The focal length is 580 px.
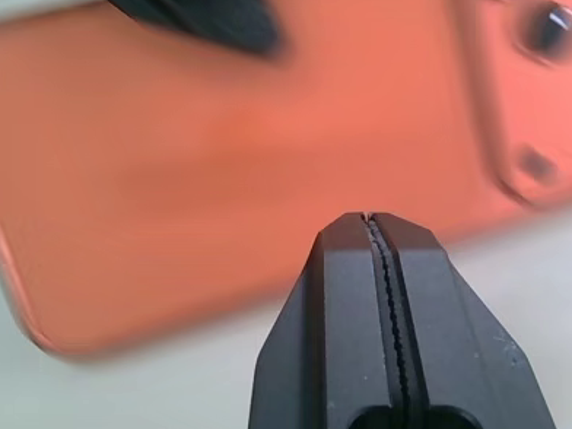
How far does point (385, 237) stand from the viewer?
81mm

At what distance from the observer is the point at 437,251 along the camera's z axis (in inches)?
2.99

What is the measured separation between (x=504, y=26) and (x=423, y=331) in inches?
4.49

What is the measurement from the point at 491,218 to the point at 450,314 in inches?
3.47

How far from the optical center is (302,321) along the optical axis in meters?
0.069

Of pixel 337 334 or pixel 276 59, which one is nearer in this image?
pixel 337 334

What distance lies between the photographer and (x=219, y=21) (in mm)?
124

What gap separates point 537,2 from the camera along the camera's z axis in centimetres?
15.0

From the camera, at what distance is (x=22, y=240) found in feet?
0.416

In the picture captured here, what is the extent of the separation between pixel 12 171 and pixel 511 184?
0.120m

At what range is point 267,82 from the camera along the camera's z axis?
5.26 inches

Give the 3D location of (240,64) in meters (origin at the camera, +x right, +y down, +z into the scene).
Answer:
(-0.010, -0.035, 0.132)

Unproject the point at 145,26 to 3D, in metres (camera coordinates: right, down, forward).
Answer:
(-0.031, -0.042, 0.128)

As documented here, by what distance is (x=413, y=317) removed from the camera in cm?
6.6

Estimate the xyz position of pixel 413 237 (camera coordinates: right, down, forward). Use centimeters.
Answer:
(1.8, 0.3, 8.1)

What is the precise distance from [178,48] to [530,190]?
96 millimetres

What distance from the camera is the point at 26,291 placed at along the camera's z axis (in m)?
0.128

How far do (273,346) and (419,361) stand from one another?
0.017 meters

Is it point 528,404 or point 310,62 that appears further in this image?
point 310,62

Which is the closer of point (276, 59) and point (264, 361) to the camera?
point (264, 361)

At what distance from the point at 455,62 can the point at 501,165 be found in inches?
1.16
